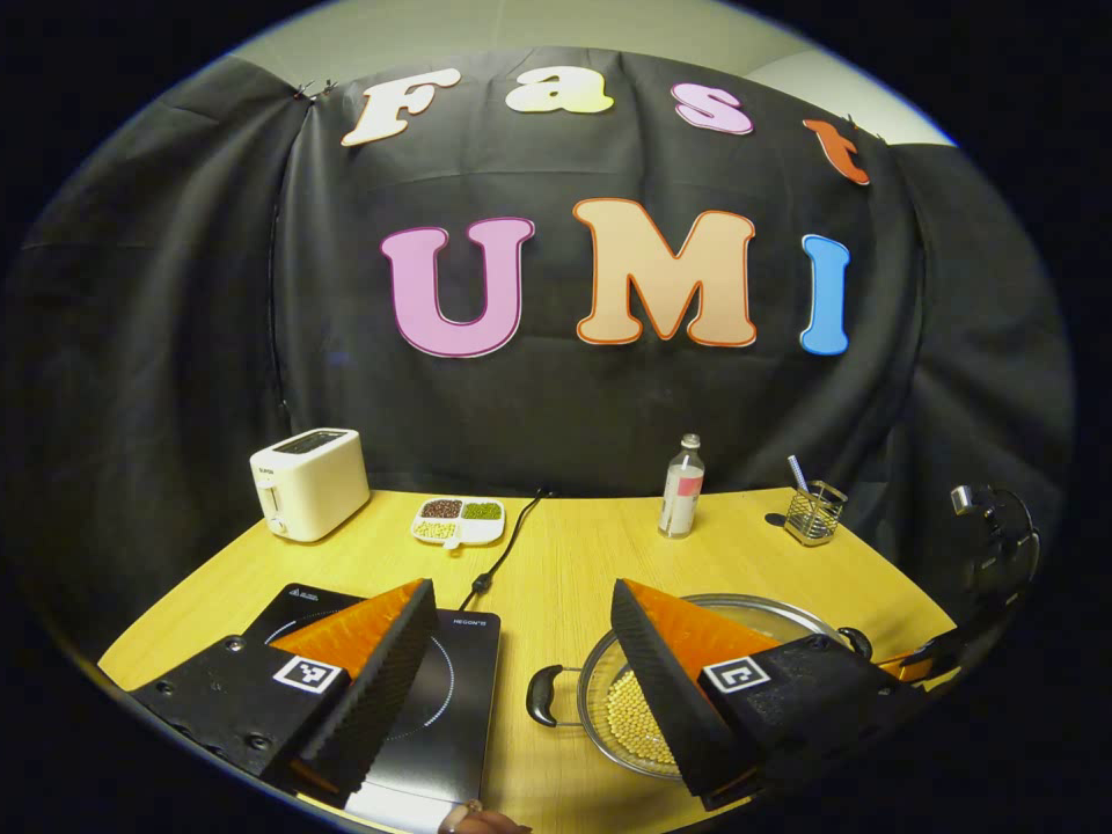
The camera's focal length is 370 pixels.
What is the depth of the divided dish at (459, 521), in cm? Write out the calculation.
Actual size ≈ 15.3 cm
Edges: (412, 523), (504, 523)
Size in pixels = 504 − 412 = 92 px
Depth = focal length × actual size ÷ size in pixels = 370 × 15.3 ÷ 92 = 61.5 cm
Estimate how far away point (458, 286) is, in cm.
64.5
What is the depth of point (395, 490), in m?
0.783
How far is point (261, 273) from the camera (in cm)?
64.8
